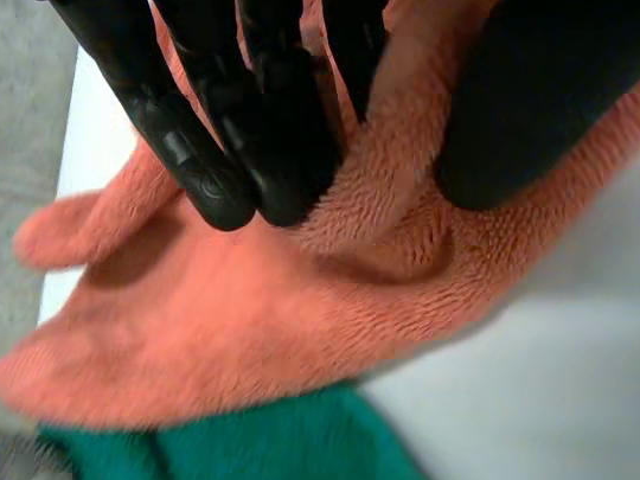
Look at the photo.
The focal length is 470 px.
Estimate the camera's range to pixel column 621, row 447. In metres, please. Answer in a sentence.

The distance from the camera to pixel column 621, row 447 is 0.104 metres.

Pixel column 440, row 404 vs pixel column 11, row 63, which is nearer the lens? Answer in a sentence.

Checking pixel column 440, row 404 against pixel column 11, row 63, the one with less depth is pixel column 440, row 404.

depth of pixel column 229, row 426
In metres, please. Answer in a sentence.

Pixel column 229, row 426 is at a depth of 0.167 metres.

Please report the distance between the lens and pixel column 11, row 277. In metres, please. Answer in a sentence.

From the lens, pixel column 11, row 277 is about 0.476 metres away.

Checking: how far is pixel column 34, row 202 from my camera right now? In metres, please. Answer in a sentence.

The estimated depth of pixel column 34, row 202 from the camera is 0.501 metres.

